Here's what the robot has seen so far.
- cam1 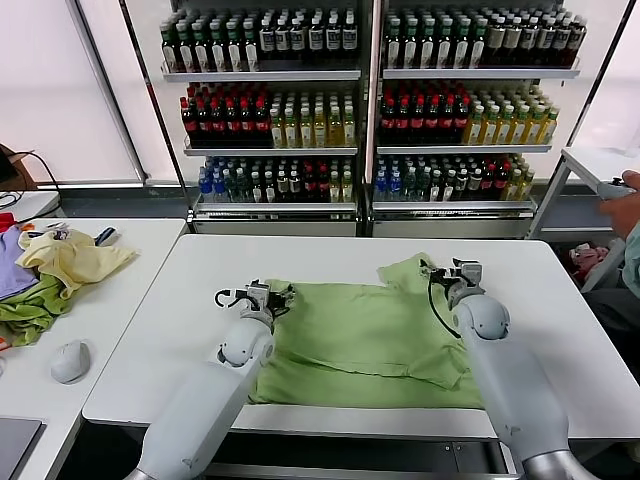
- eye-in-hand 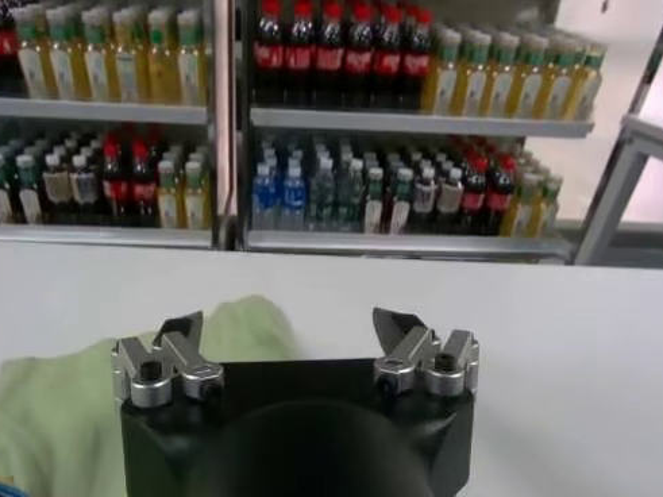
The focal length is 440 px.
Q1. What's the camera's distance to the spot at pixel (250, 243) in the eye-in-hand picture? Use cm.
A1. 117.4cm

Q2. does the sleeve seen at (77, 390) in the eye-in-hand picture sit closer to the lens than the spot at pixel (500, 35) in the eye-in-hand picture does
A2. yes

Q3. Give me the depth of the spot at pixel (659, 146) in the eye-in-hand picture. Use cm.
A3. 94.8cm

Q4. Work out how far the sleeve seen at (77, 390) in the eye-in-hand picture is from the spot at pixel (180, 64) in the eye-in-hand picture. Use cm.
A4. 98.1cm

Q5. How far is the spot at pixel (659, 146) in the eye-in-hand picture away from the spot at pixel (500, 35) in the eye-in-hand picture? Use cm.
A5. 42.8cm

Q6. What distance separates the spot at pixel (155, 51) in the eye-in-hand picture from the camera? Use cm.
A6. 101.5cm

